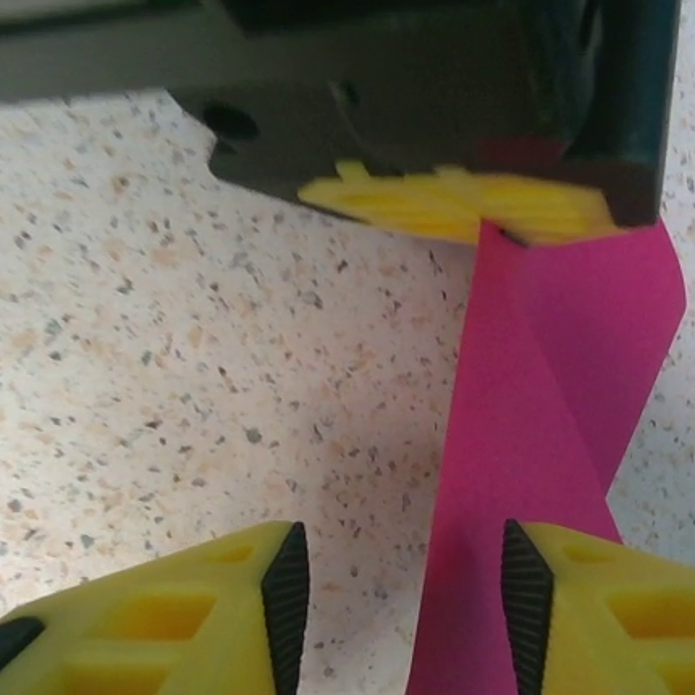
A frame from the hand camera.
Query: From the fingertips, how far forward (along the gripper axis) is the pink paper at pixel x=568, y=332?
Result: Around 8.0 centimeters to go.
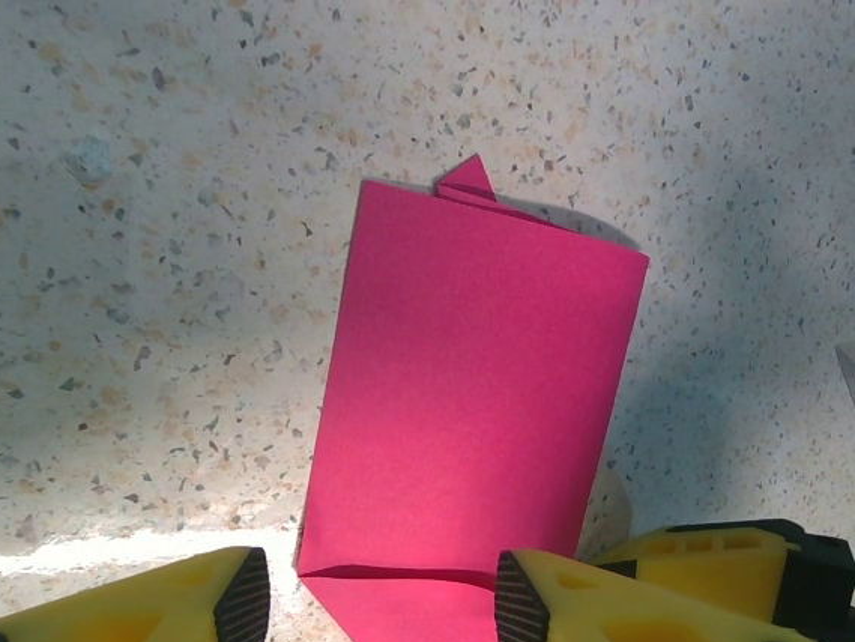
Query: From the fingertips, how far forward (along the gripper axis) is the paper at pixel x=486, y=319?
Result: Around 7.1 centimeters to go.
